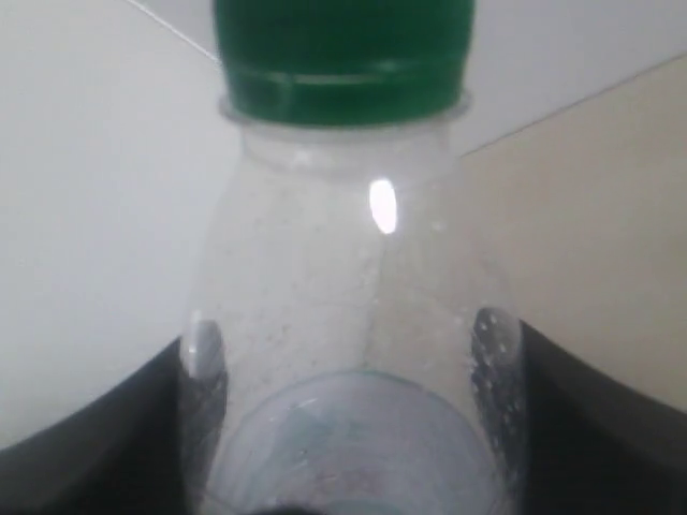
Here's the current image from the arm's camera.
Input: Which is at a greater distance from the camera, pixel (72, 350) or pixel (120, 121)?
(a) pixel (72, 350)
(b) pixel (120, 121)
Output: a
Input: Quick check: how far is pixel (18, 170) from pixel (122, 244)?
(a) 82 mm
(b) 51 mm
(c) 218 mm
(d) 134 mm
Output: d
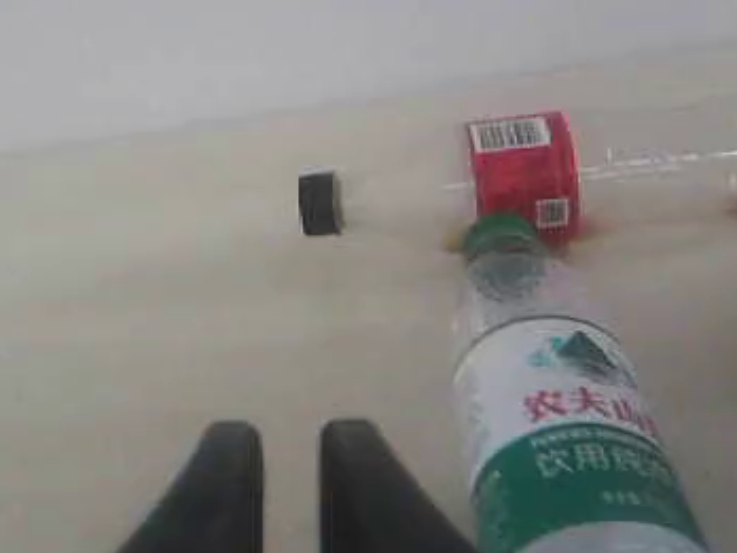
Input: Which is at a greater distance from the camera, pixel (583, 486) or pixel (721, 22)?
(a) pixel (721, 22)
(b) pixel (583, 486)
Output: a
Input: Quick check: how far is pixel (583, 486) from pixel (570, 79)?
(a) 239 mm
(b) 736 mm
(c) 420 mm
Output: c
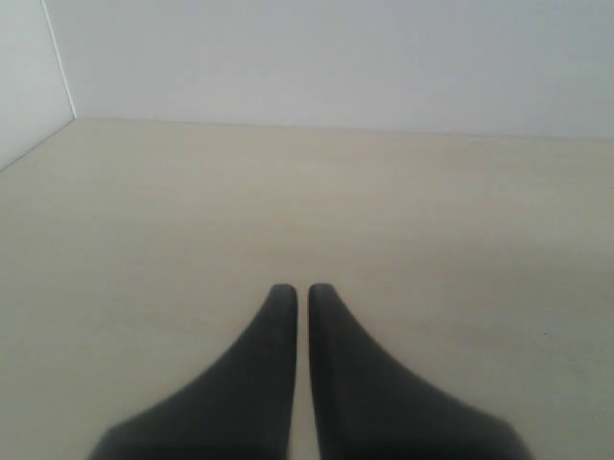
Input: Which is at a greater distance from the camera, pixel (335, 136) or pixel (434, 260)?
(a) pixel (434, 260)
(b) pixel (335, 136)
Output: b
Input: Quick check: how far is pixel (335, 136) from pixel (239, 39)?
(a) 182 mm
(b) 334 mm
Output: a
